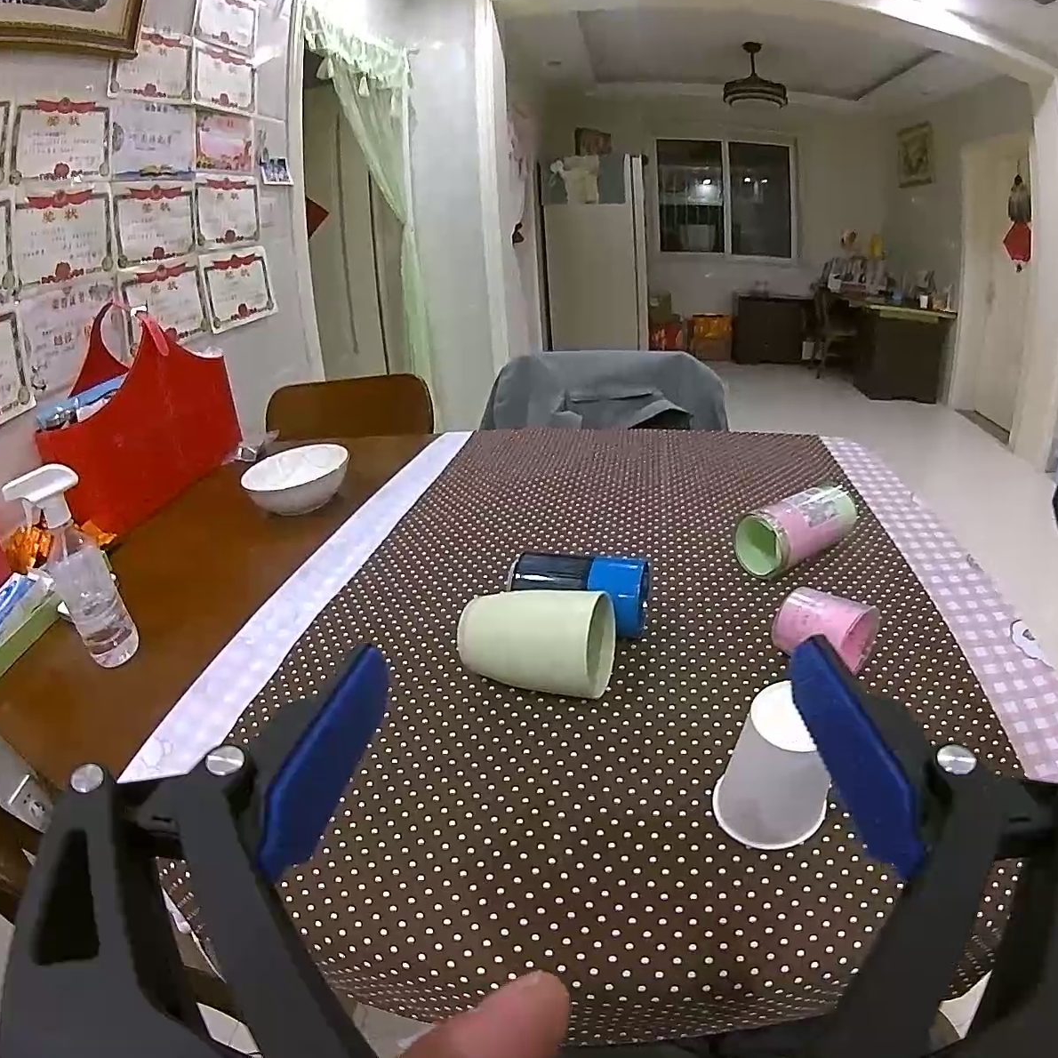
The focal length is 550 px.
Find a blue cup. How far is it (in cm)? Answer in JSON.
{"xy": [588, 579], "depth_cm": 43.1}
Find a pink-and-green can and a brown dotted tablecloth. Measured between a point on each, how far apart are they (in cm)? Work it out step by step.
Pink-and-green can: pixel (797, 525), depth ≈ 50.0 cm
Brown dotted tablecloth: pixel (583, 863), depth ≈ 26.4 cm
Difference across the image ≈ 27.4 cm
Depth difference = 50.0 − 26.4 = 23.6 cm
Distance = √(difference across the image² + depth difference²) = √(27.4² + 23.6²) = 36.2 cm
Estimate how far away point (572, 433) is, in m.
0.924
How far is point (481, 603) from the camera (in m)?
0.396
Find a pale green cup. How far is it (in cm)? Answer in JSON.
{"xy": [539, 643], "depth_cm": 36.1}
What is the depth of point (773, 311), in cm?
451.9
